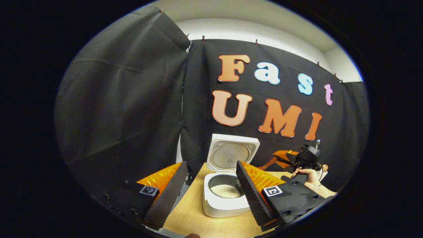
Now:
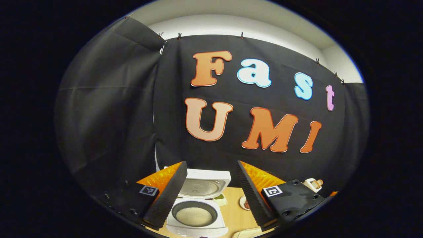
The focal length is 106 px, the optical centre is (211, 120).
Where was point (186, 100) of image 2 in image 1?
[213, 92]
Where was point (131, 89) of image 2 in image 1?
[167, 79]
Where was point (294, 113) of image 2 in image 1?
[298, 104]
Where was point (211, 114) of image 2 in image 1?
[234, 103]
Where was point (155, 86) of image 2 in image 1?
[184, 80]
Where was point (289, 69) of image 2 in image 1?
[294, 70]
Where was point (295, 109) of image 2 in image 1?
[299, 101]
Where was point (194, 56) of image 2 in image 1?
[219, 57]
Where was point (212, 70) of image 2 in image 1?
[235, 70]
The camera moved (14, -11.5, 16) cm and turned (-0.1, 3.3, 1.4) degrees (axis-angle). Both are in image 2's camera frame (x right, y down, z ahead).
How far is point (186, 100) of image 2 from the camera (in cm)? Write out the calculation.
Same point in image 1: (213, 92)
Lens distortion: too large to triangulate
Depth by eye ≈ 72.3 cm
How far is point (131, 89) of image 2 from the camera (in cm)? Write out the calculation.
Same point in image 1: (167, 79)
Lens distortion: too large to triangulate
Depth by eye ≈ 50.1 cm
